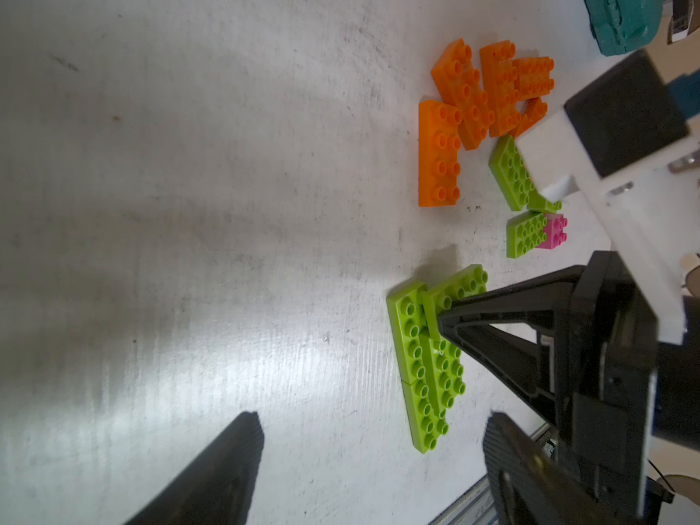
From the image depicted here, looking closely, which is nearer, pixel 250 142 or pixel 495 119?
pixel 250 142

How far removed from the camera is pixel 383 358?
0.20 meters

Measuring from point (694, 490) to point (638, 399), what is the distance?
28.85 inches

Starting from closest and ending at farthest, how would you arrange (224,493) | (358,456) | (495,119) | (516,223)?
(224,493) → (358,456) → (495,119) → (516,223)

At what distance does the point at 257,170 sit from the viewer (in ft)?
0.45

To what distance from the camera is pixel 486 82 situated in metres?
0.23

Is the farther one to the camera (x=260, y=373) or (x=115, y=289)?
(x=260, y=373)

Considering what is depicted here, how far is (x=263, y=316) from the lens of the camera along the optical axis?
0.15m

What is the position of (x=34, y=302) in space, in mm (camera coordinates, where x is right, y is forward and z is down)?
(-102, 104, 12)

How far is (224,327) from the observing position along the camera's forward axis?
139 mm

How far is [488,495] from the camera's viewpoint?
32.4 centimetres

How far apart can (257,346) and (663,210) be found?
0.590 feet

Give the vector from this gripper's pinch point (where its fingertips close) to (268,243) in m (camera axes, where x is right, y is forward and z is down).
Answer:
(-0.047, 0.050, -0.059)

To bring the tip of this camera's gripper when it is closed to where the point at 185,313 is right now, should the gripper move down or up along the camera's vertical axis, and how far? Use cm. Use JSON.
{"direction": "up", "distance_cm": 3.0}

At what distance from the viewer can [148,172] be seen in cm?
11.6

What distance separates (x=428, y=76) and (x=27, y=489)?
26.2cm

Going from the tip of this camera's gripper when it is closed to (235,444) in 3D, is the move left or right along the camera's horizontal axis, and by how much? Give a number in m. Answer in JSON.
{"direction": "left", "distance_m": 0.038}

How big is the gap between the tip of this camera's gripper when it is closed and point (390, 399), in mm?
125

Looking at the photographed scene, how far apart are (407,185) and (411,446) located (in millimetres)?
190

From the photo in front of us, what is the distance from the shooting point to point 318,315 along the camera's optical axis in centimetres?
16.6

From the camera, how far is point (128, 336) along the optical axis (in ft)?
0.39

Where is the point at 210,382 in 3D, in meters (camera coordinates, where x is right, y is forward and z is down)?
(-0.062, 0.138, 0.051)

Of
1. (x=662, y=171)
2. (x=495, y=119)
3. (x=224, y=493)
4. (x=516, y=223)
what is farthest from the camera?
(x=516, y=223)

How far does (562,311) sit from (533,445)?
3.15 inches

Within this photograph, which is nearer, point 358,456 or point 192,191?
point 192,191

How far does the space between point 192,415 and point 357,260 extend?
107mm

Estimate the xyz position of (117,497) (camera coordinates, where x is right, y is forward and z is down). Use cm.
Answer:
(-9.1, 12.4, 8.7)
